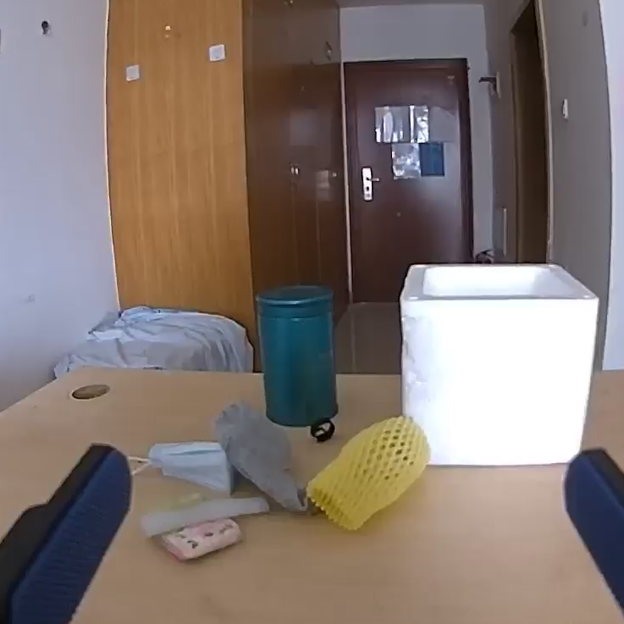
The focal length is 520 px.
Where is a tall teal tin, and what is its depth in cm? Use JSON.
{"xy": [296, 357], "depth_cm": 54.8}
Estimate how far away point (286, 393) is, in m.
0.558
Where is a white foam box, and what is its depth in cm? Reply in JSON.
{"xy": [499, 341], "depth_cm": 42.2}
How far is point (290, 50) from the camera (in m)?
2.315
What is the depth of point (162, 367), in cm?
144.3
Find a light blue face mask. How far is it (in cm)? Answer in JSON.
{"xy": [202, 464], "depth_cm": 42.6}
